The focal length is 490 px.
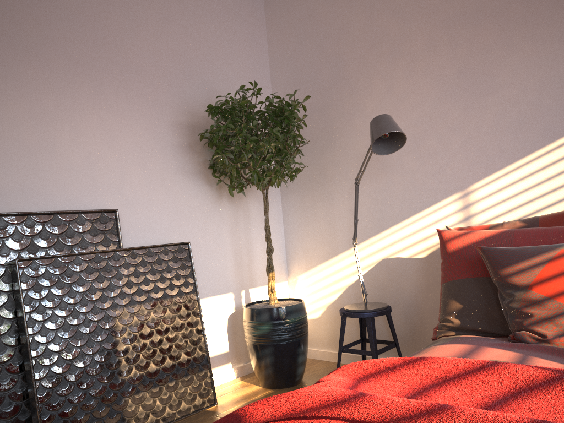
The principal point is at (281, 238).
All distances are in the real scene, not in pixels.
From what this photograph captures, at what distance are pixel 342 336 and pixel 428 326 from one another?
1.86 ft

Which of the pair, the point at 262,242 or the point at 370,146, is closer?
the point at 370,146

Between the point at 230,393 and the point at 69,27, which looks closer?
the point at 69,27

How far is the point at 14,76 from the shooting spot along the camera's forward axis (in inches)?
99.2

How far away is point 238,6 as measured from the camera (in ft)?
12.2

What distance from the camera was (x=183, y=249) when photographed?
3.04m

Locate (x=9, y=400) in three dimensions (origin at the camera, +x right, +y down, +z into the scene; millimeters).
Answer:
(-1290, 767, 2305)

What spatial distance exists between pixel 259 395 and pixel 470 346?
5.40ft

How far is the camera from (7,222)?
2383mm

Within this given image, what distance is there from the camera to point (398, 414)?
1057 mm

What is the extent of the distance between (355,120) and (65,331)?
229 cm

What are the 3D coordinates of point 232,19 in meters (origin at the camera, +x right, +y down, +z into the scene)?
(-0.37, -1.65, 3.67)

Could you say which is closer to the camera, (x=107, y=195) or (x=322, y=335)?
(x=107, y=195)

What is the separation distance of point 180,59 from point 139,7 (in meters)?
0.39

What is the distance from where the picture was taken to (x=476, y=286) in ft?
7.27

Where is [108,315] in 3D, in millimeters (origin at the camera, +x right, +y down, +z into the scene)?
(-929, 413, 2614)

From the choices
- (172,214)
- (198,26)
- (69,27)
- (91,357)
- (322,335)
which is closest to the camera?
(91,357)

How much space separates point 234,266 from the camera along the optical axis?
356cm

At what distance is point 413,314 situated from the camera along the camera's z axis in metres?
3.24

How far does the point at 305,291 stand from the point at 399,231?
97 centimetres

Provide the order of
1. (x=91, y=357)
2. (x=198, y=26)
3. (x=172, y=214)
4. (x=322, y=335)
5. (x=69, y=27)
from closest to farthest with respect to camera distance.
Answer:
(x=91, y=357) < (x=69, y=27) < (x=172, y=214) < (x=198, y=26) < (x=322, y=335)

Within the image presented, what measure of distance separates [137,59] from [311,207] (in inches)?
63.0

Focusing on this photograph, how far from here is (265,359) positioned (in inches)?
124
